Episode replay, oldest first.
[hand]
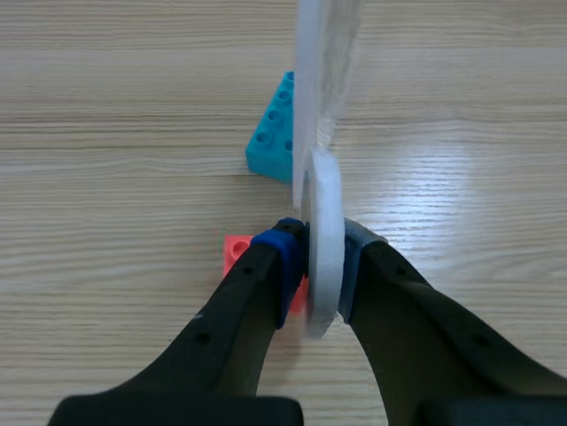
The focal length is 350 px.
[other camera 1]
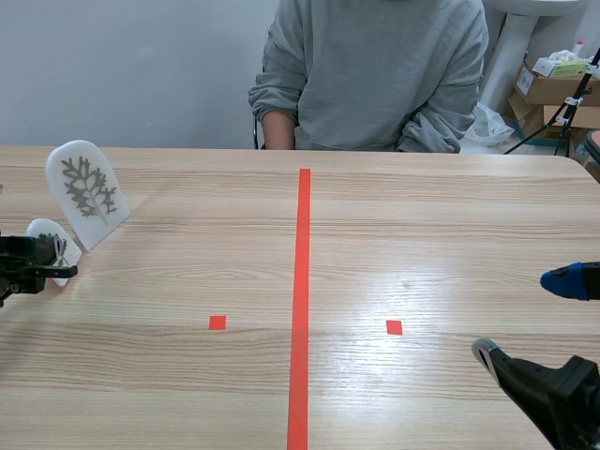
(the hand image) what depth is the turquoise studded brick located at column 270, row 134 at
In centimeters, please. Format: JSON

{"estimate_cm": 18.8}

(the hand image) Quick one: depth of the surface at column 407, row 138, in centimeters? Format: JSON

{"estimate_cm": 21.8}

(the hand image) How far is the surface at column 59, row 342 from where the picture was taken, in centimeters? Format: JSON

{"estimate_cm": 16.8}

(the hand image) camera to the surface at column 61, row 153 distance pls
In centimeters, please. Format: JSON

{"estimate_cm": 21.4}

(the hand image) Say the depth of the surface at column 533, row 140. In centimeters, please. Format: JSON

{"estimate_cm": 21.7}

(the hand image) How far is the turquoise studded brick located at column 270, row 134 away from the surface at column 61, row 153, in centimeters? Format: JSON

{"estimate_cm": 13.4}

